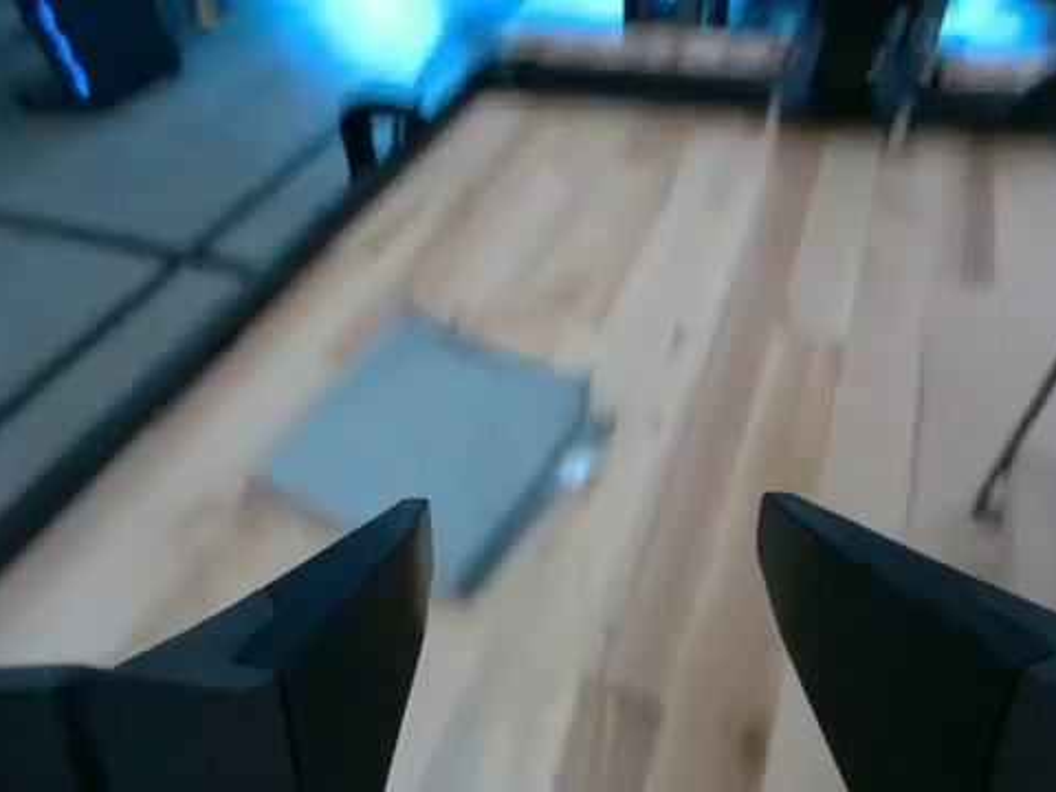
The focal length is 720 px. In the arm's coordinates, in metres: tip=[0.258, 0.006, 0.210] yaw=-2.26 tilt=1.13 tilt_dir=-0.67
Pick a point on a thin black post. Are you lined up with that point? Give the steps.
Thin black post: at (986, 502)
Where the gripper would land, going straight down: below the image
Error right in the image ≈ 0.220 m
Error up in the image ≈ 0.161 m
Image right, in the arm's axes = (cos(yaw), sin(yaw)) = (cos(-2.26), sin(-2.26)) = (-0.636, -0.772)
Image up, in the arm's axes = (-sin(yaw), cos(yaw)) = (0.772, -0.636)
Move = error right × image right + error up × image up = 0.220 × (-0.636, -0.772) + 0.161 × (0.772, -0.636) = (-0.016, -0.272) m
New position = tip + move = (0.258, 0.006) + (-0.016, -0.272) = (0.242, -0.266) m
Length of the move = √((-0.016)² + (-0.272)²) = 0.272 m
Lined up (within 0.02 m)? 0.272 ≥ 0.02, so no
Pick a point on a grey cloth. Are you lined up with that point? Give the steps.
Grey cloth: at (443, 425)
Where the gripper would land, going straight down: below the image
Error right in the image ≈ -0.069 m
Error up in the image ≈ 0.225 m
Image right, in the arm's axes = (cos(yaw), sin(yaw)) = (cos(-2.26), sin(-2.26)) = (-0.636, -0.772)
Image up, in the arm's axes = (-sin(yaw), cos(yaw)) = (0.772, -0.636)
Move = error right × image right + error up × image up = -0.069 × (-0.636, -0.772) + 0.225 × (0.772, -0.636) = (0.218, -0.090) m
New position = tip + move = (0.258, 0.006) + (0.218, -0.090) = (0.476, -0.084) m
Length of the move = √(0.218² + (-0.090)²) = 0.236 m
Lined up (within 0.02 m)? 0.236 ≥ 0.02, so no
